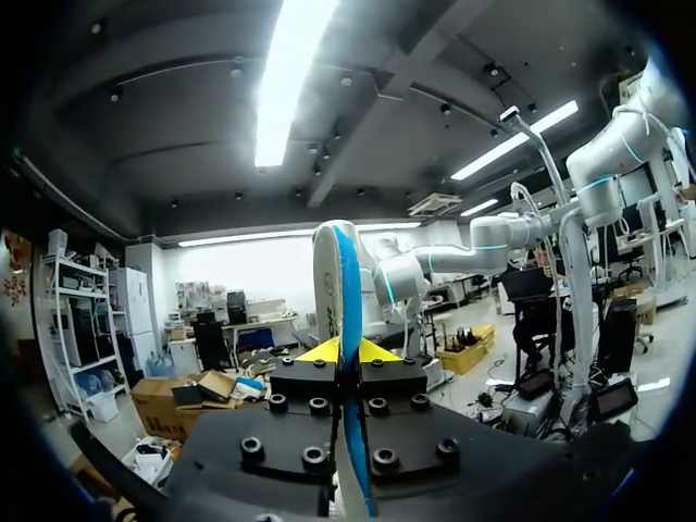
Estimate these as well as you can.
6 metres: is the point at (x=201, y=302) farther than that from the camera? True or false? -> False
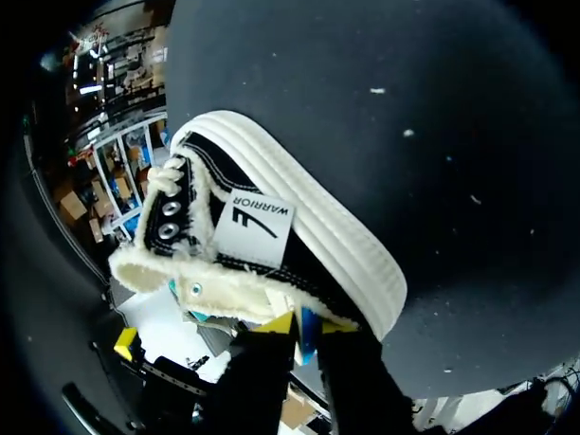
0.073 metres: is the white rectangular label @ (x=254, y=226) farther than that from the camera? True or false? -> True
